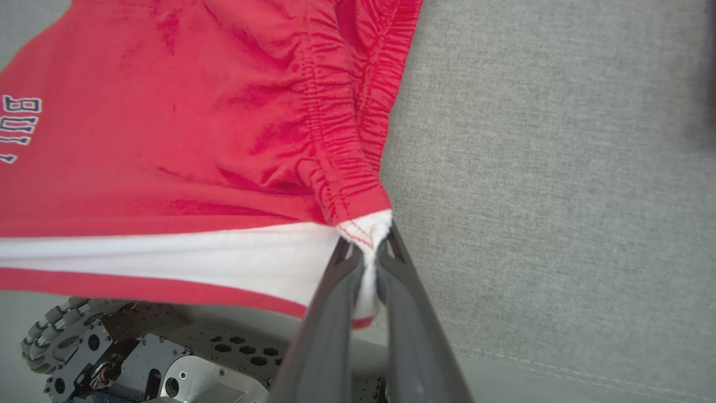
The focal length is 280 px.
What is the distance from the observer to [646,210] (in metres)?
0.121

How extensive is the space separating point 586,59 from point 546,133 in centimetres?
4.2

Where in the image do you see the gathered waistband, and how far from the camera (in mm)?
(347, 139), 116 mm

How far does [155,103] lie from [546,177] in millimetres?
222

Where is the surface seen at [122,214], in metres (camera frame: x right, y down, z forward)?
(-0.136, 0.008, 0.157)

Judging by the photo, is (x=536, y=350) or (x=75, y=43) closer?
(x=536, y=350)

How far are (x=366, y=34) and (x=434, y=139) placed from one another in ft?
0.204

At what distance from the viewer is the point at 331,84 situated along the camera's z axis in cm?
12.0

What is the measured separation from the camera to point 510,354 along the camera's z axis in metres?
0.135

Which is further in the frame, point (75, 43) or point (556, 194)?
point (75, 43)

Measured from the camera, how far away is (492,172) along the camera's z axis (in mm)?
132

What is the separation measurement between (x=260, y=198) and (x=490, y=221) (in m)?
0.115

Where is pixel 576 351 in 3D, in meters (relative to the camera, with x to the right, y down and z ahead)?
(0.106, 0.073, 0.128)

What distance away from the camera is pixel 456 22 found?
0.137 meters

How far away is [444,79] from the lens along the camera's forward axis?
0.137 meters

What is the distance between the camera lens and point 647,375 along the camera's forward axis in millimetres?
122

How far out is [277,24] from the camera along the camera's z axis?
0.130 m

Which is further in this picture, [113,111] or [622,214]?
[113,111]
